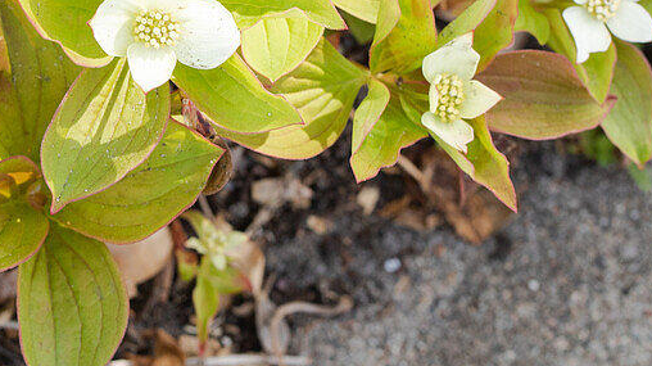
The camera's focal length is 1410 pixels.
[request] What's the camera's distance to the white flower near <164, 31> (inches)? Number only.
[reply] 9.6
